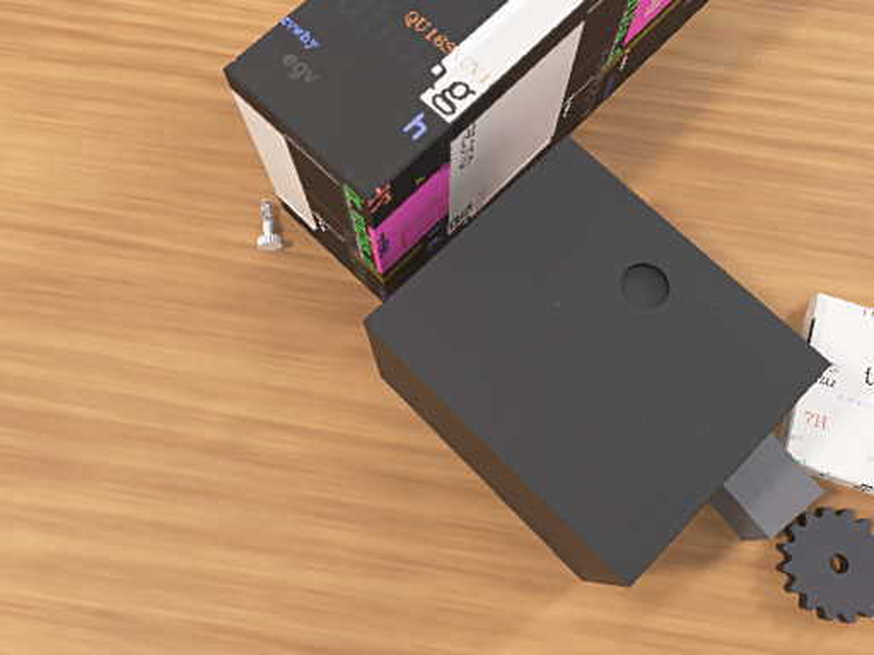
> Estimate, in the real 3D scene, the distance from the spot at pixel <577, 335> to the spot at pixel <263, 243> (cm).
~14.3 centimeters
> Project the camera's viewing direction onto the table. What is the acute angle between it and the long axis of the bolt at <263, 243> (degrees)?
~9°
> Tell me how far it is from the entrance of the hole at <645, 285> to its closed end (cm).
~0.3 centimeters
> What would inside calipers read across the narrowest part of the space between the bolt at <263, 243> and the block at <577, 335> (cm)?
~6.7 centimeters
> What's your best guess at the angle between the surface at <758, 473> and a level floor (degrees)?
~0°
